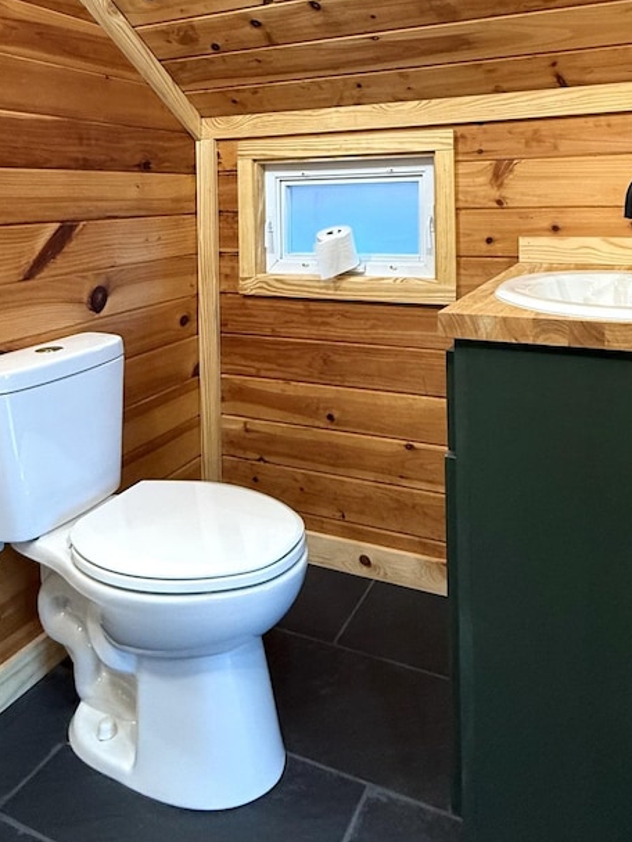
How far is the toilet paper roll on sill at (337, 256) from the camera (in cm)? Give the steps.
Endpoints: (337, 225), (337, 279)
Physical size: about 14.9 cm
Apparent size = 279 - 225 = 54 px
Focal length: about 670 px
Depth = focal length * physical size / apparent size = 670 * 14.9 / 54 = 184.9 cm
